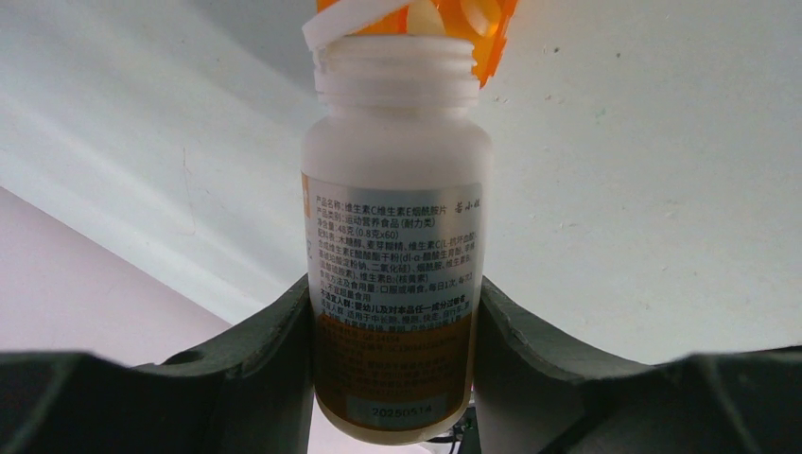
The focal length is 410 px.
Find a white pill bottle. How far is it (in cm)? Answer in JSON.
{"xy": [396, 167], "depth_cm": 8.8}
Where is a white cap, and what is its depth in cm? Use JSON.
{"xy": [329, 24], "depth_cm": 8.7}
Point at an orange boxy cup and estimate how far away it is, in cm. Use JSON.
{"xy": [441, 19], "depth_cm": 9.0}
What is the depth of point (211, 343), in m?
0.08
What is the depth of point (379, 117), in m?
0.09
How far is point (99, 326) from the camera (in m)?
0.57
